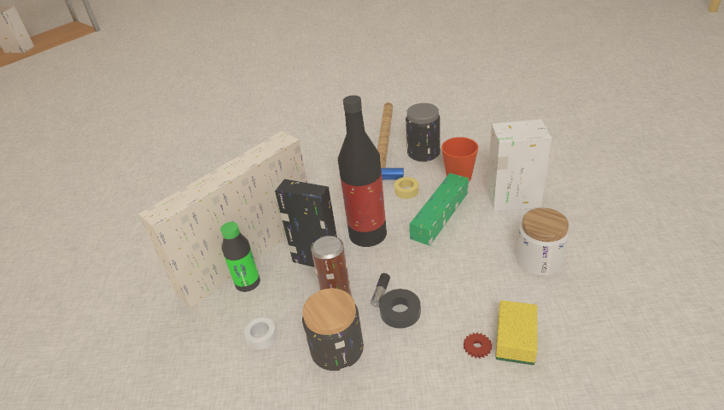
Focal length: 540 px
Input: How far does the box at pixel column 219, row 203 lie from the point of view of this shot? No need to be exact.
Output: 36 in
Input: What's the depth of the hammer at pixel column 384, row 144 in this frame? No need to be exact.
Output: 50 in
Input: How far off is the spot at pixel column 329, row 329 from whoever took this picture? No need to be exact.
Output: 30 in
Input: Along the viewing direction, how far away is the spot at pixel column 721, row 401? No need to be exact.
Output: 29 in
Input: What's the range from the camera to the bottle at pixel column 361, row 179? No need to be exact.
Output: 37 in
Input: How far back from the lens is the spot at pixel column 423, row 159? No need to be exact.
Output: 49 in
